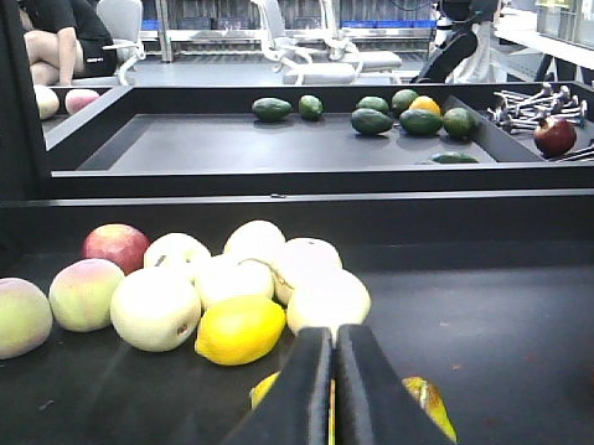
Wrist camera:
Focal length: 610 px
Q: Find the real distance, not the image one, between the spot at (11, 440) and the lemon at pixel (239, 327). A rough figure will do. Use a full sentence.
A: The distance from the spot at (11, 440) to the lemon at pixel (239, 327) is 8in.
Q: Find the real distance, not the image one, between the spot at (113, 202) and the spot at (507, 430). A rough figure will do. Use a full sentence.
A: The distance from the spot at (113, 202) to the spot at (507, 430) is 22in.
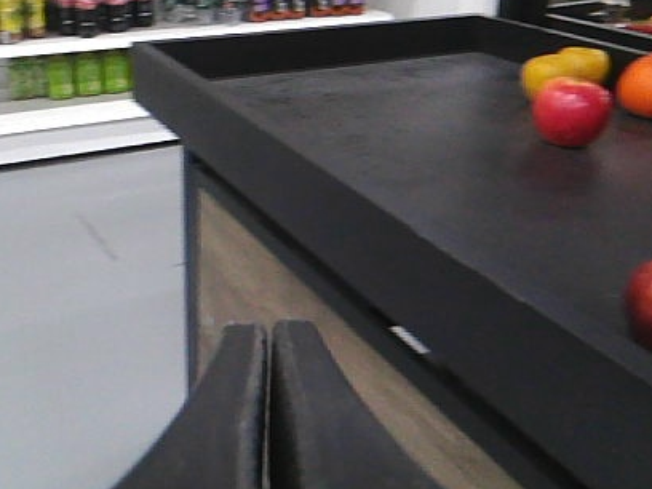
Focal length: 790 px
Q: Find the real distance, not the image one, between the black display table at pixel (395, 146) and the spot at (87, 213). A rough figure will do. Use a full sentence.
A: The distance from the black display table at pixel (395, 146) to the spot at (87, 213) is 69in.
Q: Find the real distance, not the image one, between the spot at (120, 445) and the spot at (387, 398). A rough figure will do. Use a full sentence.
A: The distance from the spot at (120, 445) to the spot at (387, 398) is 37in.
